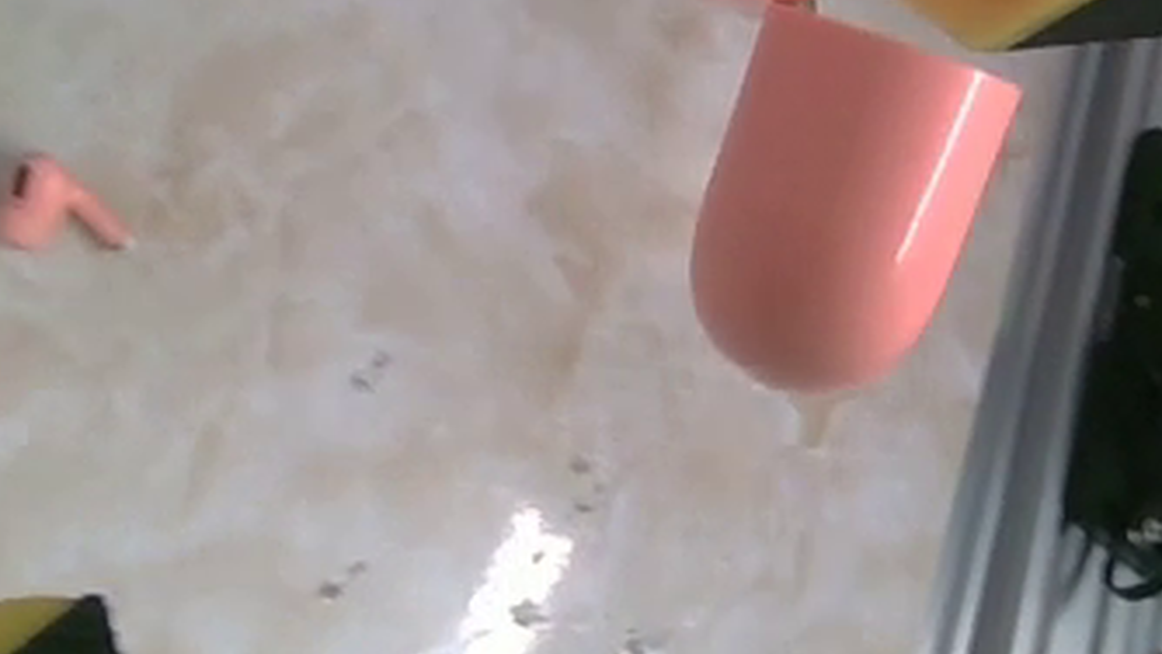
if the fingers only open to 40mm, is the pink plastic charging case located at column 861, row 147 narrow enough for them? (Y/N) Y
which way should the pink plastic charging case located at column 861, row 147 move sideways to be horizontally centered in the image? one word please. left
